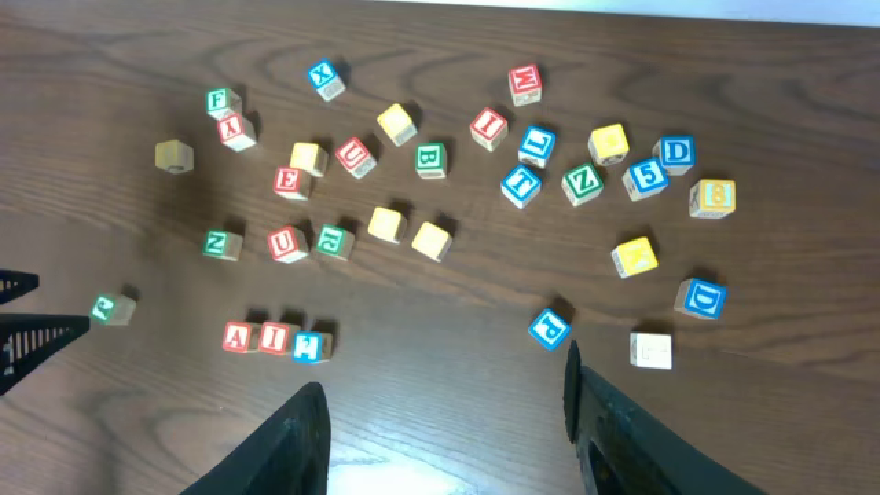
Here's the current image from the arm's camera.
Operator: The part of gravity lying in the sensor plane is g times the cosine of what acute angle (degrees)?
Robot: 76°
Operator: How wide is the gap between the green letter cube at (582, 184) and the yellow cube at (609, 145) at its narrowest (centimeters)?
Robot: 1.1 cm
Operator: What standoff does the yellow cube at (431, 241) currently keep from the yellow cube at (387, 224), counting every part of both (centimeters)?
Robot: 1.9 cm
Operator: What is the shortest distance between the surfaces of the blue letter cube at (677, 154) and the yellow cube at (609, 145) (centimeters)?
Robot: 2.5 cm
